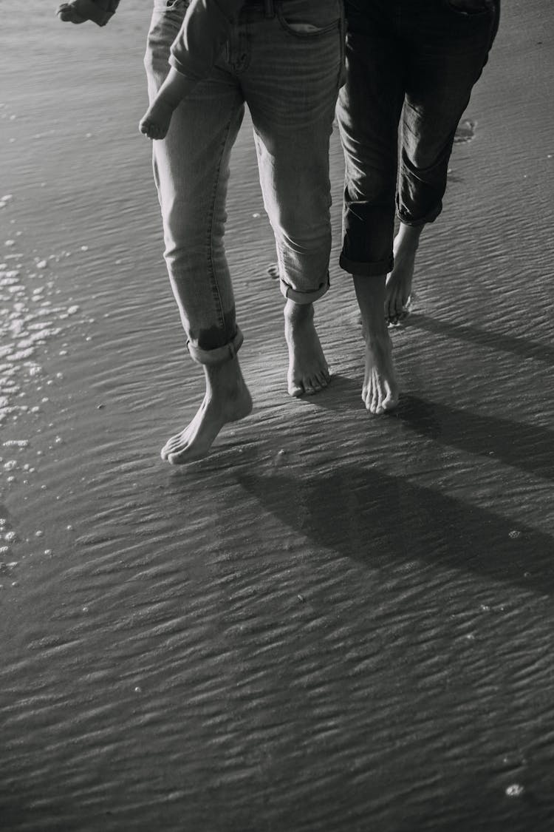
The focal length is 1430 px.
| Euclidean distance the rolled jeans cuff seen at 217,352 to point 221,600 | 70 cm |
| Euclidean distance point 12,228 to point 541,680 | 290 cm |
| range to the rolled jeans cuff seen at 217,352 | 388 cm |
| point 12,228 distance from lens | 534 cm |
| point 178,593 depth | 359 cm |
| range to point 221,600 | 356 cm |
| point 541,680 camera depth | 331 cm |
